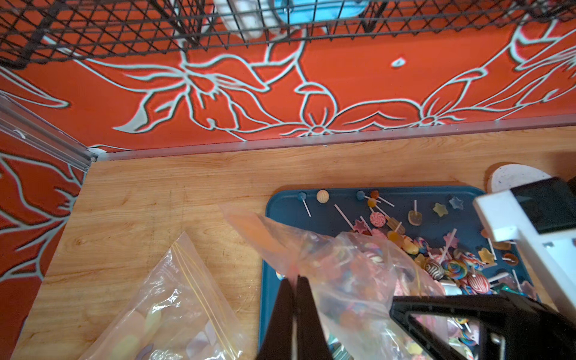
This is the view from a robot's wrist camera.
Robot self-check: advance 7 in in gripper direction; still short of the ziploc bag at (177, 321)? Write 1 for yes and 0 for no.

0

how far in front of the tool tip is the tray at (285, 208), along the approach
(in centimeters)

About 22.7 cm.

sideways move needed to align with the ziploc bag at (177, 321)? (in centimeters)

16.4 cm left.

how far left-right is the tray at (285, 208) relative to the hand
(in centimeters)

1.1 cm left.

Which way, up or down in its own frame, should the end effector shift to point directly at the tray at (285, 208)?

Down.

